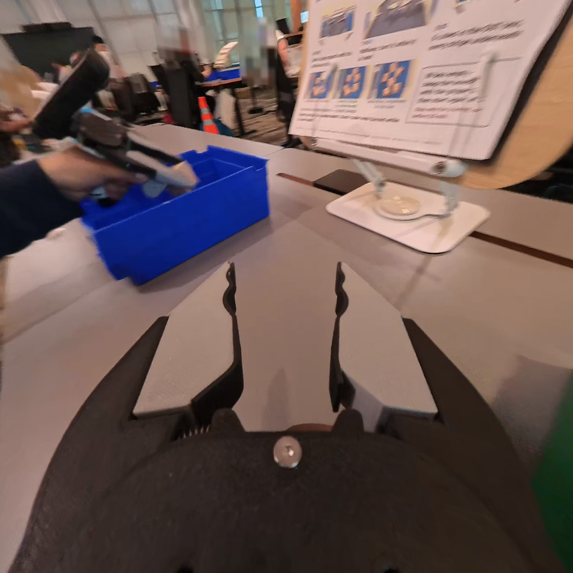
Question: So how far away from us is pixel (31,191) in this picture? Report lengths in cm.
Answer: 31.8 centimeters.

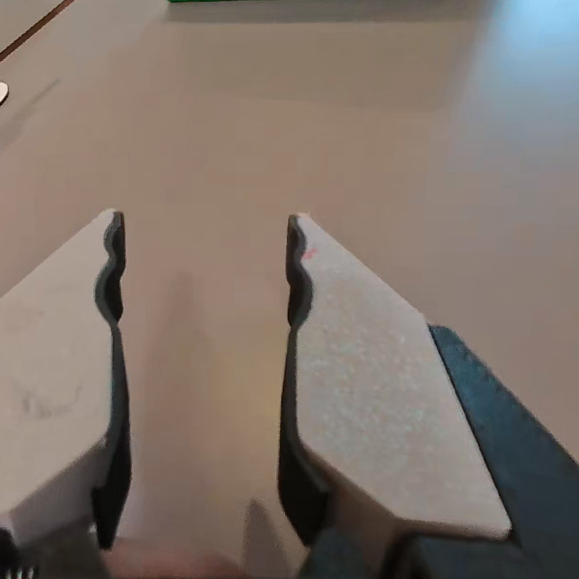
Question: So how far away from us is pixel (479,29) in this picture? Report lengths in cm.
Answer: 34.6 centimeters.

